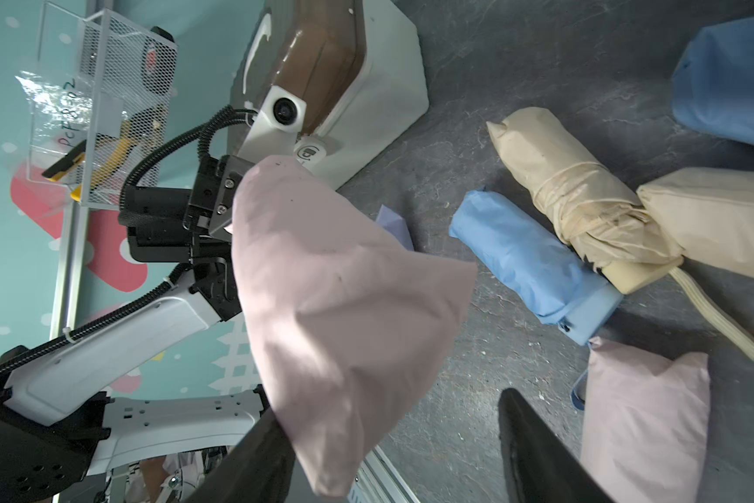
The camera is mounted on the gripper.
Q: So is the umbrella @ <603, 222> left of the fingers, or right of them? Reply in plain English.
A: Relative to my fingers, the umbrella @ <603, 222> is on my right.
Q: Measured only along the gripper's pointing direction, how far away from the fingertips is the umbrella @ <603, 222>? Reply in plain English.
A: Along where the gripper points, the separation between its tips and the umbrella @ <603, 222> is 15.7 cm.
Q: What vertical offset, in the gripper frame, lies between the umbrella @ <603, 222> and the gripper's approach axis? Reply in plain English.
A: Measured in the wrist cam image, the umbrella @ <603, 222>'s vertical distance from the end effector's aim line is 0.5 cm up.
